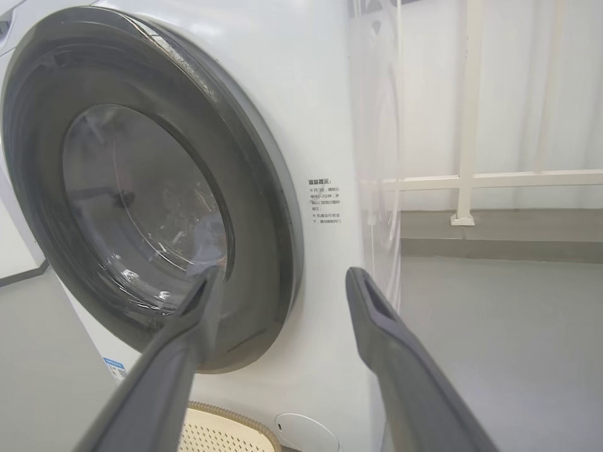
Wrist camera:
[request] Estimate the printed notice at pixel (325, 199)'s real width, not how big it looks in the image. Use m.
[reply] 0.030
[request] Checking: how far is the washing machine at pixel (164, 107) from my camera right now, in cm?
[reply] 30.4
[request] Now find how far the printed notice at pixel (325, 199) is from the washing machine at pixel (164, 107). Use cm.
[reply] 18.4
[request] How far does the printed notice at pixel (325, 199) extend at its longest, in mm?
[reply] 46
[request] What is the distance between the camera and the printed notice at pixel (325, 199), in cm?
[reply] 30.3
